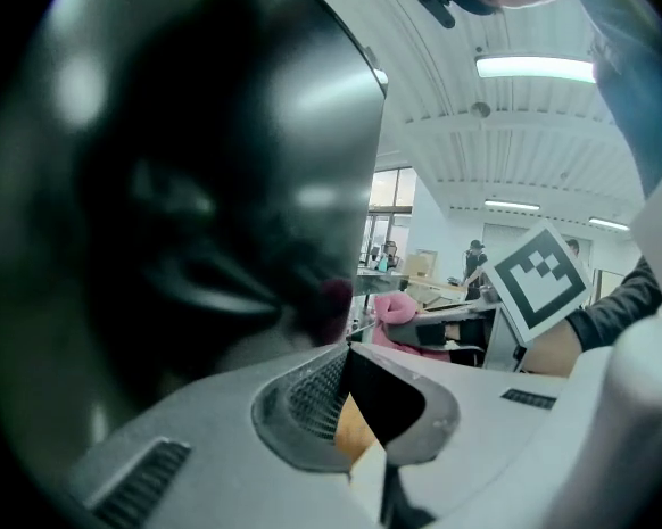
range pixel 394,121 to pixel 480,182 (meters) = 2.51
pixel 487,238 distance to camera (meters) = 3.87
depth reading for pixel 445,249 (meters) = 4.65
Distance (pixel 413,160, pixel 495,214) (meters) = 3.61
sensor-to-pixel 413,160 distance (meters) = 2.41
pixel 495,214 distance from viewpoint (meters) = 3.60
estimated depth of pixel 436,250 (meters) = 4.84
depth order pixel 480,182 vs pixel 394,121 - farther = pixel 480,182
